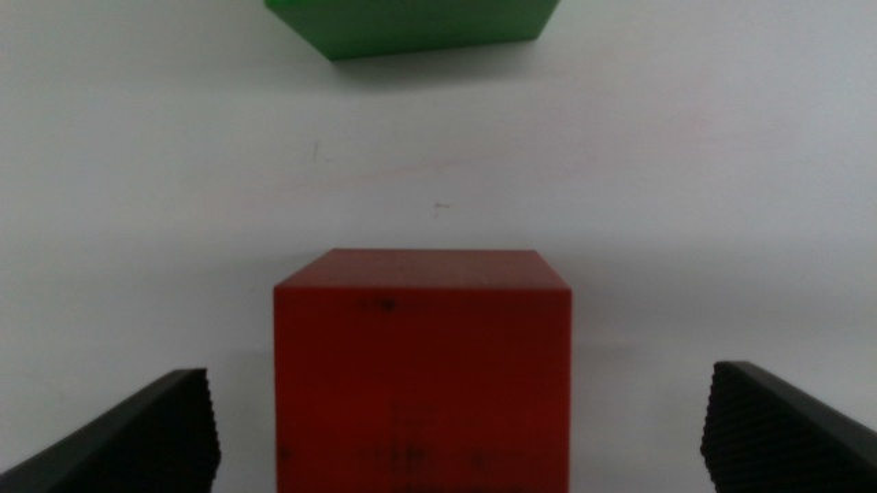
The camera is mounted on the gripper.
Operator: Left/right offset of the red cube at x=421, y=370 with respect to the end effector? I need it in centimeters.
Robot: 0.8 cm left.
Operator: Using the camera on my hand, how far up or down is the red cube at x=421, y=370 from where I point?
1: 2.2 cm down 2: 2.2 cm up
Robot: 2: 2.2 cm up
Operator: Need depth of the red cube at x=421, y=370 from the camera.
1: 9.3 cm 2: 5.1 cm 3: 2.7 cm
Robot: 1: 9.3 cm
